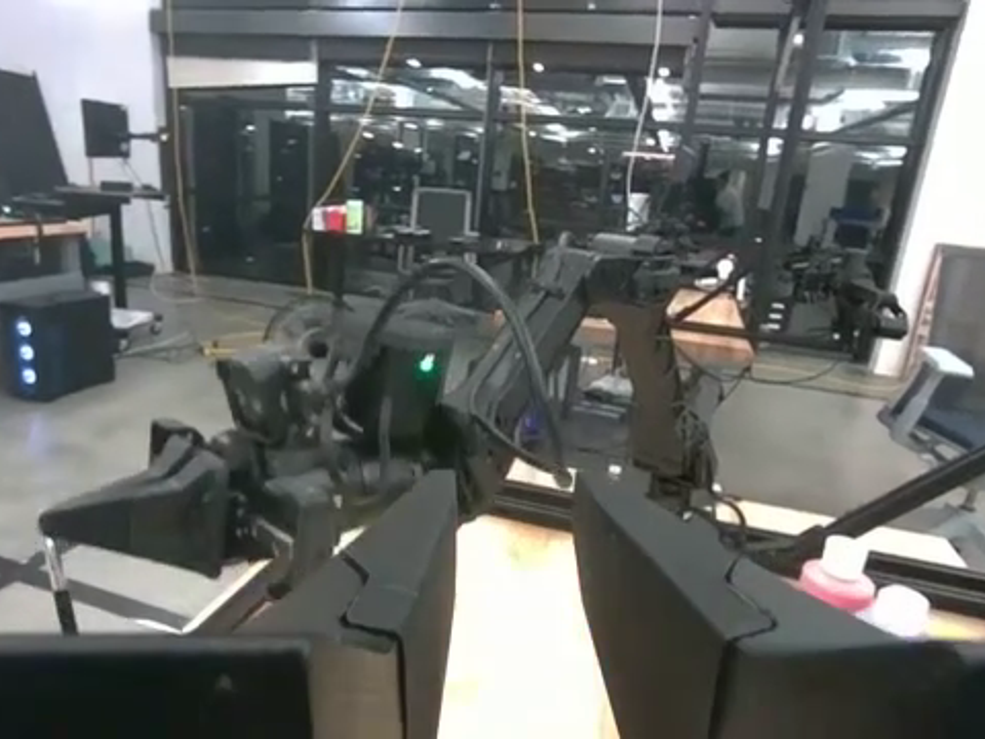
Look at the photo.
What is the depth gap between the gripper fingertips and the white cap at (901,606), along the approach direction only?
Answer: 261 mm
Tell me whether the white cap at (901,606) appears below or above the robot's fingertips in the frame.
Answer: below
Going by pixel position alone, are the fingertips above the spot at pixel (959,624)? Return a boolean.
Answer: true
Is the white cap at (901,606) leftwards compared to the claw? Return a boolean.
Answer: false
